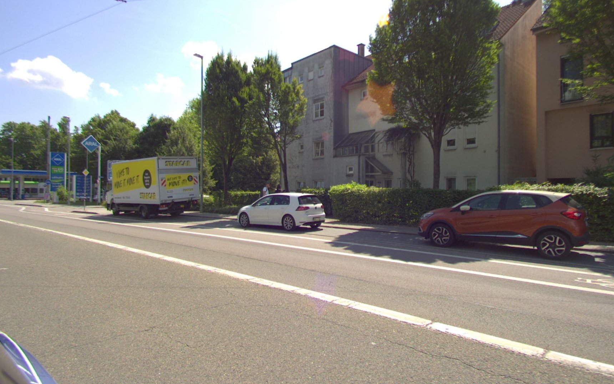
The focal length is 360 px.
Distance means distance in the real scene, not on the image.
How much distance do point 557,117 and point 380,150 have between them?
9753 mm

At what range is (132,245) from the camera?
9.96 metres

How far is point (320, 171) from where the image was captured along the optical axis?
2543 centimetres

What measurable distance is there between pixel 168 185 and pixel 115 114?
58446mm

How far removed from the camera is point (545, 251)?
8.21 meters

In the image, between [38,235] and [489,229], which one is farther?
[38,235]

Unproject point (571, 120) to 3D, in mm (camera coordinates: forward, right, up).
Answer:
(15783, 11803, 3108)

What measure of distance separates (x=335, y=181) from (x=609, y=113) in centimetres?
1455

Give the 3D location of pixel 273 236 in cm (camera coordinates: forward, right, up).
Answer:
(1227, -117, -150)

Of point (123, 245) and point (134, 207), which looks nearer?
point (123, 245)

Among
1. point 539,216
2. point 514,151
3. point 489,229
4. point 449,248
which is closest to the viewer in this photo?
point 539,216

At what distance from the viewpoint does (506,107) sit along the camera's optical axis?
17.9 m

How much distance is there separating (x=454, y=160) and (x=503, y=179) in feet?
8.98

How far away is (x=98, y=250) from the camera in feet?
29.6

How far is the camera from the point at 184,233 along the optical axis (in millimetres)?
13174

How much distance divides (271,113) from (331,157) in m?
6.46

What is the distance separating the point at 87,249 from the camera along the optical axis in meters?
9.25

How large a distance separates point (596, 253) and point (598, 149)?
29.0 ft

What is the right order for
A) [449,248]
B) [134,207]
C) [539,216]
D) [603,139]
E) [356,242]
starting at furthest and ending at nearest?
1. [134,207]
2. [603,139]
3. [356,242]
4. [449,248]
5. [539,216]

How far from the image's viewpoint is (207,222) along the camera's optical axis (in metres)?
19.0

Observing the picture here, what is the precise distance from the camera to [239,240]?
36.9 ft

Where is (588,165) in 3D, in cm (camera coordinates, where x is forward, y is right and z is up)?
(1533, 1221, 110)
